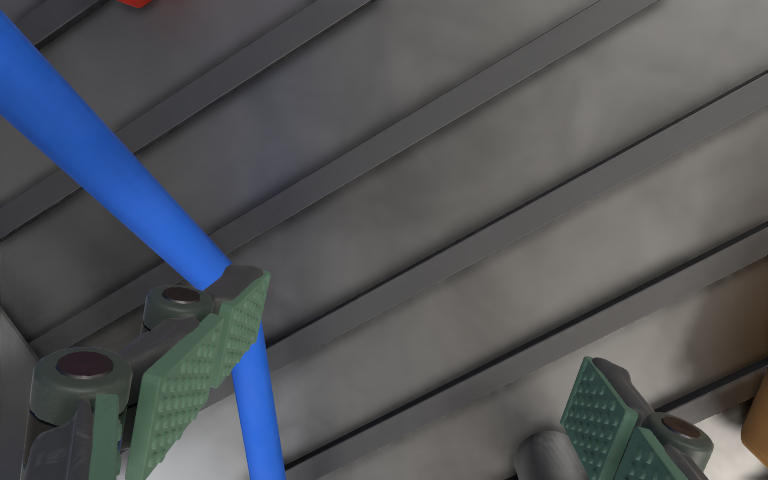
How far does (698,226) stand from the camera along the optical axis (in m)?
0.333

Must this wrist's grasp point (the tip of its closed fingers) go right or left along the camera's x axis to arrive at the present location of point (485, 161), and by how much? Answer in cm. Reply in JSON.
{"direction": "right", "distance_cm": 5.0}

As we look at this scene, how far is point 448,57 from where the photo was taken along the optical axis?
1.052ft

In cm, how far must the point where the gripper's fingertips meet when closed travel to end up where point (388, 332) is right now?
19.4

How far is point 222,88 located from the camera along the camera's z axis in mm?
324

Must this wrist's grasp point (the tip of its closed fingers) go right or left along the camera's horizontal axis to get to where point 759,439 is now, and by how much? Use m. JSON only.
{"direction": "right", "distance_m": 0.210}

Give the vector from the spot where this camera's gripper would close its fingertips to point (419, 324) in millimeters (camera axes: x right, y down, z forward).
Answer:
(13, 16, 191)

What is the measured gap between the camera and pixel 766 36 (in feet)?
1.013

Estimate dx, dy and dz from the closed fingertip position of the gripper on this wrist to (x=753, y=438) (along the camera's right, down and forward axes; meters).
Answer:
(0.210, 0.081, 0.171)

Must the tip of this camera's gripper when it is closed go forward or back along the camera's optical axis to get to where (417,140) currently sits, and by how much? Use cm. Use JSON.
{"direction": "forward", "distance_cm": 15.8}

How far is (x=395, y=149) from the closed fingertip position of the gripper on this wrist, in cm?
18.3

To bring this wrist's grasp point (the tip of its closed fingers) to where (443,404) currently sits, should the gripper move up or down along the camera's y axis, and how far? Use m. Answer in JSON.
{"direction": "down", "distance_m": 0.067}

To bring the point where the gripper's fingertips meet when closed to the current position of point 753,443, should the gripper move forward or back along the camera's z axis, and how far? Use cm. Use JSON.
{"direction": "forward", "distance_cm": 17.0}

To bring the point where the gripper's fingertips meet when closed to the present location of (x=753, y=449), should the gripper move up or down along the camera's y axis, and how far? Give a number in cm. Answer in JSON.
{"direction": "down", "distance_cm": 8.7}

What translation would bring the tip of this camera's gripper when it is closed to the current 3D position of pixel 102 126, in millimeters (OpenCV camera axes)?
(-109, -77, 33)

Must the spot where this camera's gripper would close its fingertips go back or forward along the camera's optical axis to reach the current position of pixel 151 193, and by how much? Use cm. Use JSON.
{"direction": "forward", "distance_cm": 5.9}

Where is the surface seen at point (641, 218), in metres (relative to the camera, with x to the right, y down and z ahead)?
(0.152, -0.013, 0.334)

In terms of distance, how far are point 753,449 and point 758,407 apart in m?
0.025
